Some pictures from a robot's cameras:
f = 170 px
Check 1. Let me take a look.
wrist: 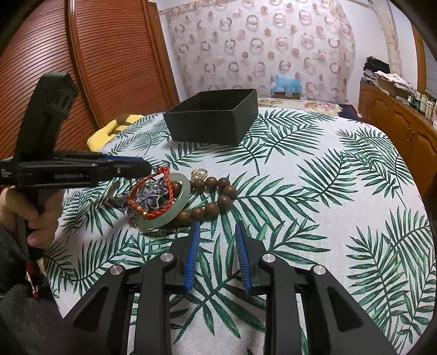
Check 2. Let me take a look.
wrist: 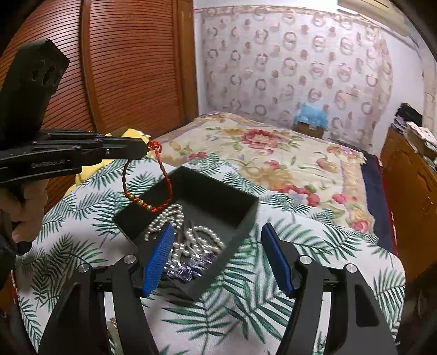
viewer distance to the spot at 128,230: 0.195 metres
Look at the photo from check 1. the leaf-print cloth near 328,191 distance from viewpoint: 0.152 metres
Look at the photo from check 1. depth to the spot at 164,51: 1.598 metres
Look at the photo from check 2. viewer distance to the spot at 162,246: 0.093 metres
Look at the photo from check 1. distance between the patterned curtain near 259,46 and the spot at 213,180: 2.092 metres
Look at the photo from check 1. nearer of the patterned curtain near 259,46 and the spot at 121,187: the spot at 121,187
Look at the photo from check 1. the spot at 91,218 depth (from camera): 0.187 metres
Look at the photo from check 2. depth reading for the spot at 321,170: 0.785 metres
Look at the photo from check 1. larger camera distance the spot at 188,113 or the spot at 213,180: the spot at 188,113
